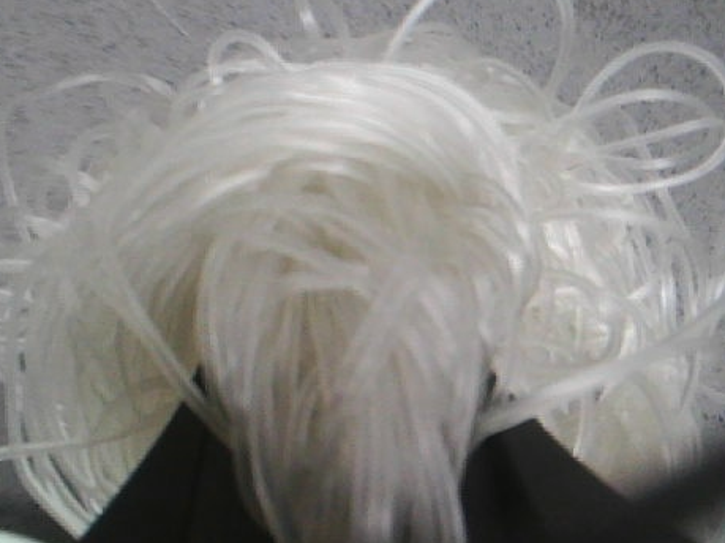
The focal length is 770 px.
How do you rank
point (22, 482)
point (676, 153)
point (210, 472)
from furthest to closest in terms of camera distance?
point (676, 153) > point (22, 482) > point (210, 472)

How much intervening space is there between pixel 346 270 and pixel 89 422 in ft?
0.242

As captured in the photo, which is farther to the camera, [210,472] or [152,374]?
[152,374]

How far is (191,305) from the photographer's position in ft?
0.372

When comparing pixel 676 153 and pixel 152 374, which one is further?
pixel 676 153

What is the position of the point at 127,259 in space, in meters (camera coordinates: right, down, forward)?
(-0.037, -0.002, 0.122)

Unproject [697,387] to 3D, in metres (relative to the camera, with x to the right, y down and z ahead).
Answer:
(0.129, 0.044, 0.306)

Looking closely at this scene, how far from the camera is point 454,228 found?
11.6cm

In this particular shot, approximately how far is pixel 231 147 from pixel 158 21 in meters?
0.235

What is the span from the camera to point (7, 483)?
24.9cm

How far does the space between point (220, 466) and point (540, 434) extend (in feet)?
0.124

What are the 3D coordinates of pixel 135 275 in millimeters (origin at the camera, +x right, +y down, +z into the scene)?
(-35, 1, 119)

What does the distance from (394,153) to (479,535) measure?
0.205 feet

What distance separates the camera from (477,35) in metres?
0.354

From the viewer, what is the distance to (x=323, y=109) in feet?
0.412

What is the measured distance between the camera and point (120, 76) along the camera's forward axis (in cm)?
31.6

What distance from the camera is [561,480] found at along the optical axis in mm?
83

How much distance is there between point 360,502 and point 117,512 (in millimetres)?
25

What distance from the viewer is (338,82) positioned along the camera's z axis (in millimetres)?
129

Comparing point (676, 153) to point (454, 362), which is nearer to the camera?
point (454, 362)

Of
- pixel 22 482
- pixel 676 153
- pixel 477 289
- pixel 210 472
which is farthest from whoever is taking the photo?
pixel 676 153

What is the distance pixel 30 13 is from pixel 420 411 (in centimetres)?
30.1

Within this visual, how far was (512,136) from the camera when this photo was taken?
0.524 ft
